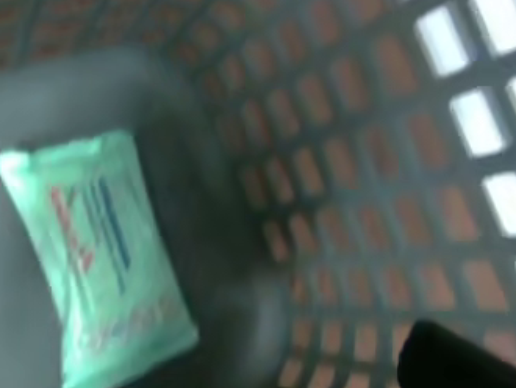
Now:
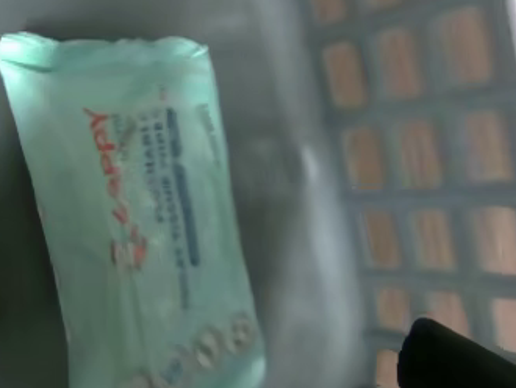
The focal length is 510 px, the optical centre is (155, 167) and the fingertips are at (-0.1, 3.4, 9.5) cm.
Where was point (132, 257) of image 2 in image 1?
[81, 266]
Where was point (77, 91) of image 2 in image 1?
[42, 177]
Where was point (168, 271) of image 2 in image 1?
[107, 272]
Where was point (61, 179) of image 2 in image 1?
[38, 226]
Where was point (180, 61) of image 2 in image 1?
[109, 146]
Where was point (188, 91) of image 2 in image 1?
[115, 163]
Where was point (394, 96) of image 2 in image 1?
[260, 144]
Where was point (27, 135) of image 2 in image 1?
[19, 205]
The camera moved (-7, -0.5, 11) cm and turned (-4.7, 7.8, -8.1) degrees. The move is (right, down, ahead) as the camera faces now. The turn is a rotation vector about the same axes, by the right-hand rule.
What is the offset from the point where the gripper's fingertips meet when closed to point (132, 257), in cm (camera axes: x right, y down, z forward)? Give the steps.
In image 1: (81, 266)
Lens distortion: small
With the camera's turn undone = (81, 266) rotated by (4.7, -7.8, 8.1) degrees = (-1, 209)
Parallax in x = -1 − 132 = -133 px
Pixels from centre = -1 − 155 = -156 px
Depth = (focal length × move right − pixels from centre × move ahead) / parallax = (510 × (-7) − (-156) × 11) / (-133) = (-3570 − (-1716)) / (-133) = -1854 / (-133) = 13.9 cm
Right of the camera = (x − centre x) × depth / focal length = (132 − 155) × 13.9 / 510 = -0.6 cm
Down from the camera = (y − centre y) × depth / focal length = (257 − 167) × 13.9 / 510 = 2.5 cm
From the fingertips = (right, down, depth) − fingertips = (-0.6, 2.5, 13.9) − (-0.1, 3.4, 9.5) = (-0.5, -0.9, 4.4) cm
If I closed now, would that point be between the fingertips? no
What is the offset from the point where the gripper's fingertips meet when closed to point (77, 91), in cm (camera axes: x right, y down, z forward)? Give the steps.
In image 1: (42, 177)
Lens distortion: small
With the camera's turn undone = (42, 177) rotated by (4.7, -7.8, 8.1) degrees = (-31, 113)
Parallax in x = -31 − 77 = -108 px
Pixels from centre = -31 − 155 = -186 px
Depth = (focal length × move right − pixels from centre × move ahead) / parallax = (510 × (-7) − (-186) × 11) / (-108) = (-3570 − (-2046)) / (-108) = -1524 / (-108) = 14.1 cm
Right of the camera = (x − centre x) × depth / focal length = (77 − 155) × 14.1 / 510 = -2.2 cm
Down from the camera = (y − centre y) × depth / focal length = (91 − 167) × 14.1 / 510 = -2.1 cm
From the fingertips = (right, down, depth) − fingertips = (-2.2, -2.1, 14.1) − (-0.1, 3.4, 9.5) = (-2.1, -5.5, 4.6) cm
If I closed now, would that point be between the fingertips? no
